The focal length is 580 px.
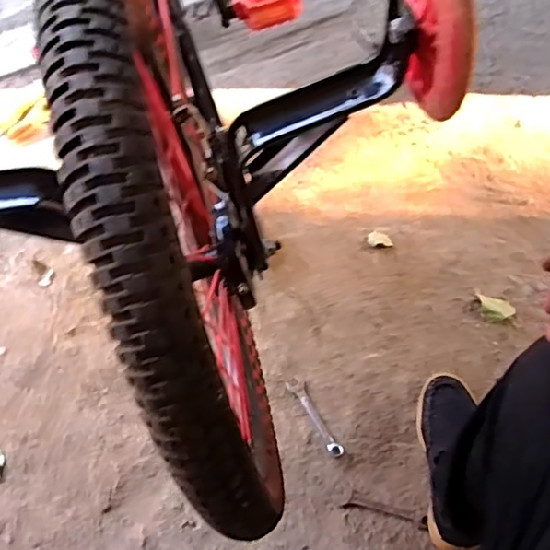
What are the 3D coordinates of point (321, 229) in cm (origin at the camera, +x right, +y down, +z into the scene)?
(8.4, -6.7, 108.7)

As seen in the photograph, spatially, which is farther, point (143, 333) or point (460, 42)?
point (460, 42)

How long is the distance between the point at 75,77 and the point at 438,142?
3.004 ft

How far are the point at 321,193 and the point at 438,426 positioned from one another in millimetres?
505

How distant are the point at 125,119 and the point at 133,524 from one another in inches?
28.19

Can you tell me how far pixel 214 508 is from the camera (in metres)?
0.361

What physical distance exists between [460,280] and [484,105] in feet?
1.180

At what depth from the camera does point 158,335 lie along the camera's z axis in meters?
0.309

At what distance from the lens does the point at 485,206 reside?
3.524 feet

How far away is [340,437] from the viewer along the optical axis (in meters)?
0.880

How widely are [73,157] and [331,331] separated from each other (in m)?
0.709

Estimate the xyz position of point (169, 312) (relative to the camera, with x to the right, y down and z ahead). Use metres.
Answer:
(-0.056, 0.023, 0.310)

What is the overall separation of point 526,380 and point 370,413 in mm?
486

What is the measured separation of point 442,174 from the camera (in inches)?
43.37

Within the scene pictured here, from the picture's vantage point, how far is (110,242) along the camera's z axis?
311 mm

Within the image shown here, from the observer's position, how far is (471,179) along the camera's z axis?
1.103m

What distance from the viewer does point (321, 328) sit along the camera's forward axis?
978 mm

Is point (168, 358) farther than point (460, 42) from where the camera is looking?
No

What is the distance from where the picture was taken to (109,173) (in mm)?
310

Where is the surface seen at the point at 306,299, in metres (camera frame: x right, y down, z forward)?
(0.053, 0.053, 1.009)
